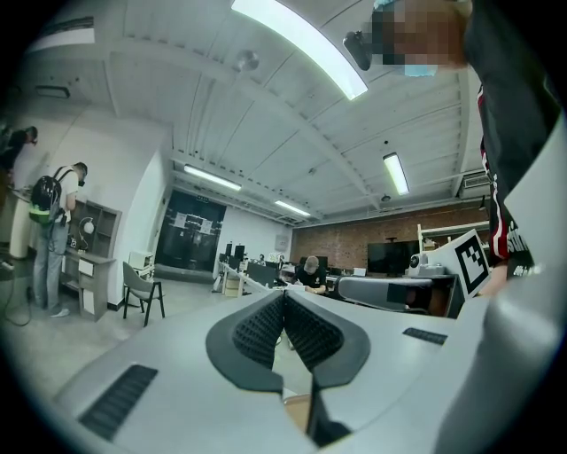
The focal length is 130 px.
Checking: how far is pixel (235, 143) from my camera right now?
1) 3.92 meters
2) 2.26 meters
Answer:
2)
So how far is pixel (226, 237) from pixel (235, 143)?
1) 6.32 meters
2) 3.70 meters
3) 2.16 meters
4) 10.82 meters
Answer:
2)
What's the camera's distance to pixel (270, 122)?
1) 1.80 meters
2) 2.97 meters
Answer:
1)
